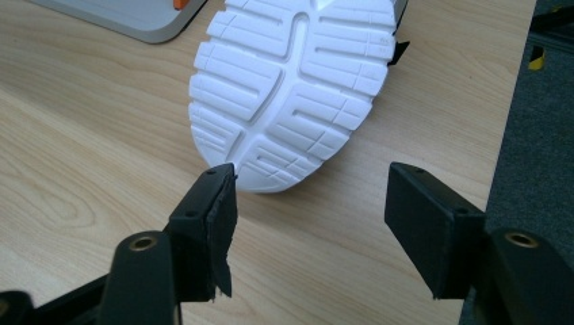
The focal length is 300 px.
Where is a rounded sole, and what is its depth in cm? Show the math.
Pixel: (294, 81)
Endpoints: (190, 96), (374, 96)
Apparent size = 374 − 190 = 184 px
Physical size ≈ 9.7 cm
Distance = focal length × physical size / apparent size = 300 × 9.7 / 184 = 15.8 cm
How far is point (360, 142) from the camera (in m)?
0.202
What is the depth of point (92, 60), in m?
0.238
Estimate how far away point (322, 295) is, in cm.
16.4
